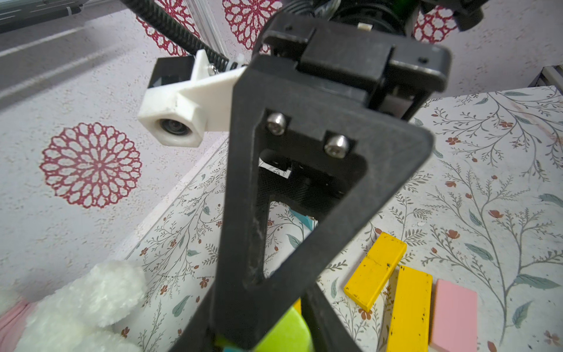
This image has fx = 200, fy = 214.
[INFO] object length the yellow bar at (368,280): 9.3cm
